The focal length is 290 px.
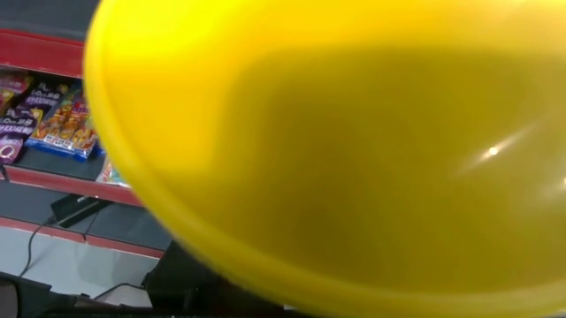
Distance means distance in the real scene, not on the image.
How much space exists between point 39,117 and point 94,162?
21.4 centimetres

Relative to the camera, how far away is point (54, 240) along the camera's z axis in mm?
1106

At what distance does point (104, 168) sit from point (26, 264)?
0.76 m

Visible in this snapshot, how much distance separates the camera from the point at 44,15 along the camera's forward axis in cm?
32.4

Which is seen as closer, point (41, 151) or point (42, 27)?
point (42, 27)

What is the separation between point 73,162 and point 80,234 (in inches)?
19.25

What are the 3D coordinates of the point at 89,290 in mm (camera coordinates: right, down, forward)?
(-694, 478, 1048)

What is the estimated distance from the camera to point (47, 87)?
80.0 centimetres

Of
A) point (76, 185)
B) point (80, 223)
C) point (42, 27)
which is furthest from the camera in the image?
point (80, 223)

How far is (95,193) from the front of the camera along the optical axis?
2.279ft

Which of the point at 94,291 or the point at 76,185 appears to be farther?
the point at 94,291

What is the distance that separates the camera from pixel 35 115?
0.75m

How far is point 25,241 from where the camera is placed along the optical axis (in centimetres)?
110.2

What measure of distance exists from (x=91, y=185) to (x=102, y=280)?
0.58 m

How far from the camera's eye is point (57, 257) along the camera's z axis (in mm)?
1085

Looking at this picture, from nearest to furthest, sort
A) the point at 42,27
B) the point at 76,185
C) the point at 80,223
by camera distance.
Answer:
the point at 42,27 → the point at 76,185 → the point at 80,223

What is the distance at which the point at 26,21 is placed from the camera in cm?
31.6

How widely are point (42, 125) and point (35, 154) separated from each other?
0.234 ft

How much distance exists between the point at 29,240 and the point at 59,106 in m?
0.65

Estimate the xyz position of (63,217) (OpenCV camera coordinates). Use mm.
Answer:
(-763, 206, 1010)

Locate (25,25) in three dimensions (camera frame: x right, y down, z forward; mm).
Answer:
(-277, -146, 313)

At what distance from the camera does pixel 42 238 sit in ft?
3.63

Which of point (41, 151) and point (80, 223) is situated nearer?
point (41, 151)
